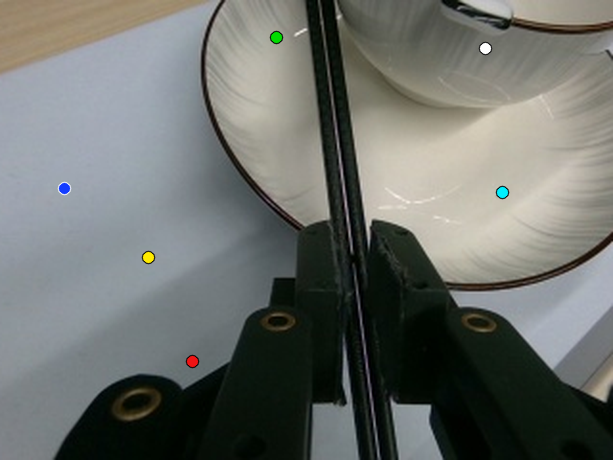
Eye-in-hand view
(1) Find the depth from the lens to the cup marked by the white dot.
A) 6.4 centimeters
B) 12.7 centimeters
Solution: B) 12.7 centimeters
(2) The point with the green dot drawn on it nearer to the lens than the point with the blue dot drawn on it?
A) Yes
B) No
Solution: B) No
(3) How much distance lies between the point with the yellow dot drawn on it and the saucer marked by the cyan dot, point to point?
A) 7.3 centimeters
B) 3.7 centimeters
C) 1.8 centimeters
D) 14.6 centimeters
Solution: D) 14.6 centimeters
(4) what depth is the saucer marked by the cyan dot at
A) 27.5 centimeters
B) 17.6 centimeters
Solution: B) 17.6 centimeters
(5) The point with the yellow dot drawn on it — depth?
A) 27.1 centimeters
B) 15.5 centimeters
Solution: B) 15.5 centimeters
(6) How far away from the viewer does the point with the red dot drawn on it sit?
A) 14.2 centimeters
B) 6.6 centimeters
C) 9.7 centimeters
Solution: A) 14.2 centimeters
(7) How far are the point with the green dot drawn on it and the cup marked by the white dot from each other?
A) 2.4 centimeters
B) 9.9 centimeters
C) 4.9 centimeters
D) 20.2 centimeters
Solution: B) 9.9 centimeters
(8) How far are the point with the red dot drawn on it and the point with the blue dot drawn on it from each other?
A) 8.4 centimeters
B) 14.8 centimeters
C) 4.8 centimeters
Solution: A) 8.4 centimeters
